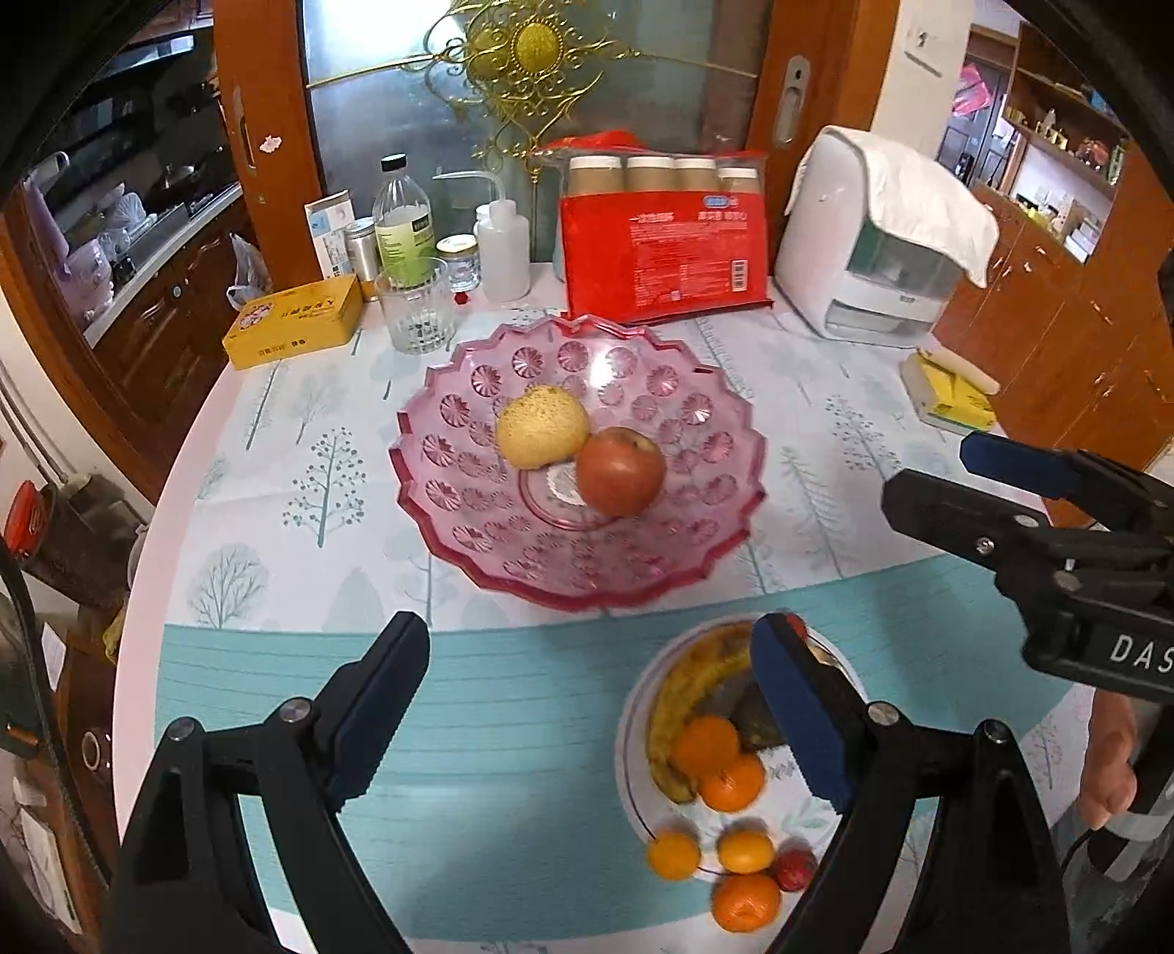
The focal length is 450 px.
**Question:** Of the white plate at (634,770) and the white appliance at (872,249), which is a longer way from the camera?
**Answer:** the white appliance

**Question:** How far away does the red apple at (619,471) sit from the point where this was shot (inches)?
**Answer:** roughly 12.6 in

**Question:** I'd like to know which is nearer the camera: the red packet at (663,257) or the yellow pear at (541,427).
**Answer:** the yellow pear

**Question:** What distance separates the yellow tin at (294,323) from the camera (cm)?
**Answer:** roughly 42.9 cm

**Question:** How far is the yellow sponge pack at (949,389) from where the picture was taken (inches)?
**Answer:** roughly 16.9 in

